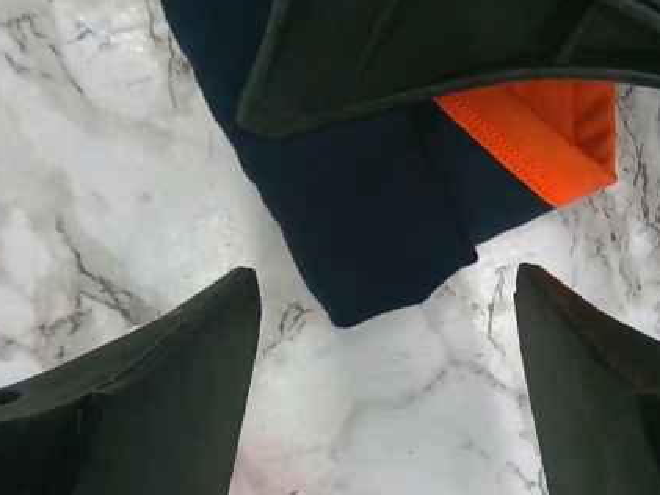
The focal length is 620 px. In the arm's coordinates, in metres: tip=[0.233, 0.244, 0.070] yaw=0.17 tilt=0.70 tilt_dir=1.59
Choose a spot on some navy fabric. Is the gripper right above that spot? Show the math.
Navy fabric: pixel (383, 202)
Going straight down, the gripper lands at: (375, 245)
Gap right in the picture ≈ 0.003 m
Gap up in the picture ≈ 0.013 m
Picture right, in the arm's axes = (cos(yaw), sin(yaw)) = (cos(0.17), sin(0.17)) = (0.986, 0.169)
Picture up, in the arm's axes = (-sin(yaw), cos(yaw)) = (-0.169, 0.986)
Move = gap right · picture right + gap up · picture up = 0.003 · (0.986, 0.169) + 0.013 · (-0.169, 0.986) = (0.001, 0.013) m
New position = tip + move = (0.233, 0.244) + (0.001, 0.013) = (0.234, 0.257) m
Distance to move = √(0.001² + 0.013²) = 0.013 m
Lined up (within 0.02 m)? 0.013 < 0.02, so yes
